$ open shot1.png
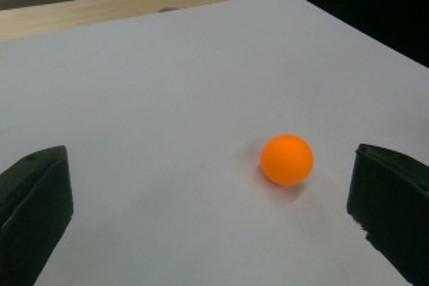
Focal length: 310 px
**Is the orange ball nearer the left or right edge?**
right

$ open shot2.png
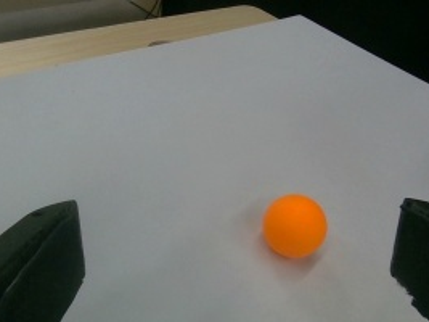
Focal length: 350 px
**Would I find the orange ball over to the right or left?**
right

